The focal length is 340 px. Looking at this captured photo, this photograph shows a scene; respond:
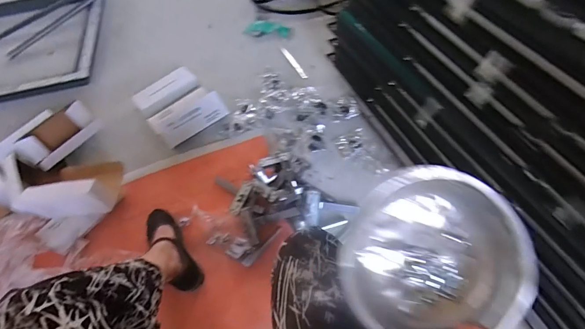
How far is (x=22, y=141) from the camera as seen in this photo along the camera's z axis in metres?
1.08

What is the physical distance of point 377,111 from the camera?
1061 mm

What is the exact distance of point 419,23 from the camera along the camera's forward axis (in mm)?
807

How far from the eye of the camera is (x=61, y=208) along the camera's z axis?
0.94m

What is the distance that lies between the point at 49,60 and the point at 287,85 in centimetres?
100.4

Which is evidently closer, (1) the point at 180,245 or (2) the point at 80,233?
(1) the point at 180,245

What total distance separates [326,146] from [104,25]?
1167mm

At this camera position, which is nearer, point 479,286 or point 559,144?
point 479,286

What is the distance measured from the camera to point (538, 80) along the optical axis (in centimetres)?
58.4

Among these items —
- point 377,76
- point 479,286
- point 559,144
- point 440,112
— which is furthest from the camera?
point 377,76

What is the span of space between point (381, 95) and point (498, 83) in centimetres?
39.5

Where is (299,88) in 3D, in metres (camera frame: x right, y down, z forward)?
(0.024, -0.271, 1.230)

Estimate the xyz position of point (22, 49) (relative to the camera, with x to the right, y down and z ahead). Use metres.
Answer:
(-1.136, -0.486, 1.451)

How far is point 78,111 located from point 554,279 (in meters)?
1.39

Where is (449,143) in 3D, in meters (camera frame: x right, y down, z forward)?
(0.376, -0.050, 0.827)

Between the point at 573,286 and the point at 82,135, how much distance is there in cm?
134.9

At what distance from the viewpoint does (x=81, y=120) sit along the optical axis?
3.779 ft

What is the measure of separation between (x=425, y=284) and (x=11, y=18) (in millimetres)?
2202

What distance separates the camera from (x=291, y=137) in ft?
3.64

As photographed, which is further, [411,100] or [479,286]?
[411,100]

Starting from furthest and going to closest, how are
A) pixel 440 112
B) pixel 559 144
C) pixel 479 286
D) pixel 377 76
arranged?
pixel 377 76, pixel 440 112, pixel 559 144, pixel 479 286

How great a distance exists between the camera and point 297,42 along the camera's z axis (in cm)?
139.9

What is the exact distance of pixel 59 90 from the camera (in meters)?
1.29
